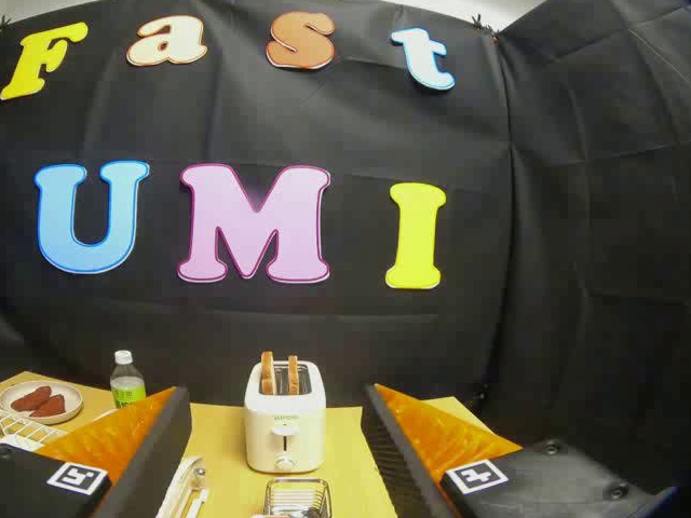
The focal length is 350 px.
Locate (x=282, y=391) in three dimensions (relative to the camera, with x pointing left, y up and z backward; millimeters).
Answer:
(94, -245, -527)

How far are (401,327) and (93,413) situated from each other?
765mm

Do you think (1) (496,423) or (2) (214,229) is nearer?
(2) (214,229)

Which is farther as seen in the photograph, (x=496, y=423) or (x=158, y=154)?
(x=496, y=423)

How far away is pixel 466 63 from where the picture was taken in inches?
36.94

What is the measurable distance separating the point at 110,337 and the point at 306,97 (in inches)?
33.51

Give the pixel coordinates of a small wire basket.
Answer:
(297, 515)

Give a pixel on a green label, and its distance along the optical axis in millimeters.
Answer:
(126, 380), 467 millimeters

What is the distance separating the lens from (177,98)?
0.73m

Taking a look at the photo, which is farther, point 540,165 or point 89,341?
point 540,165

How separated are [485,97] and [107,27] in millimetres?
1197

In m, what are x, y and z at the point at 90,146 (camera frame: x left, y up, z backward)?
(0.623, 0.328, -0.670)

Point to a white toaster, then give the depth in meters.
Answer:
(285,417), 0.441 meters

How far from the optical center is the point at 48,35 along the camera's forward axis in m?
0.58

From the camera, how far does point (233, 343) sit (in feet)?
2.54

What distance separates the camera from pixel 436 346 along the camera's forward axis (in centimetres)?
92.3

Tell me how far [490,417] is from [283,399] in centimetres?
83.2

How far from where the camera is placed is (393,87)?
0.87m

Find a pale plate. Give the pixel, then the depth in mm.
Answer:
(71, 396), 543 mm

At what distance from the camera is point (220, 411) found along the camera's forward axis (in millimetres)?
671

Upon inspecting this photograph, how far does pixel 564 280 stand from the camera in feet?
2.76
